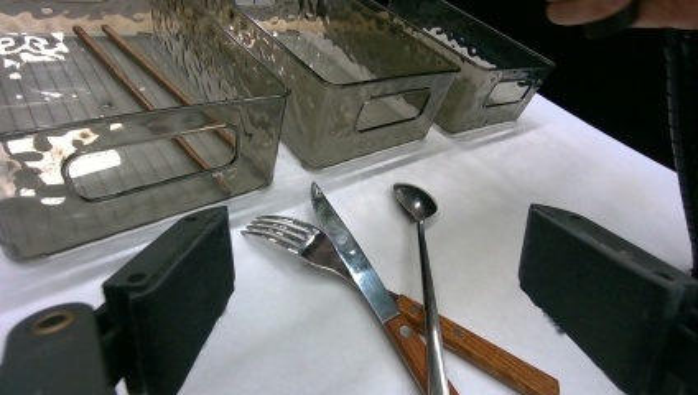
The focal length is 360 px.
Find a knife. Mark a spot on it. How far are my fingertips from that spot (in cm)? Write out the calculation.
Where the fingertips would meet: at (379, 221), depth ≈ 11.4 cm
Knife: at (405, 338), depth ≈ 18.8 cm
Ahead = object depth − fingertip depth = 18.8 − 11.4 = 7.4 cm
Right of the fingertips ≈ 2.0 cm
Down from the fingertips ≈ 6.7 cm
Distance = √(ahead² + right² + down²) = √(7.4² + 2.0² + 6.7²) = 10.2 cm
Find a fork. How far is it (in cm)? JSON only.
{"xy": [287, 232], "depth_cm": 21.6}
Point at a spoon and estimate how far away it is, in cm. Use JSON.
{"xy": [417, 203], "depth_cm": 28.3}
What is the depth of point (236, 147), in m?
0.213
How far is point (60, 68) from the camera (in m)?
0.297
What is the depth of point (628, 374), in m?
0.067
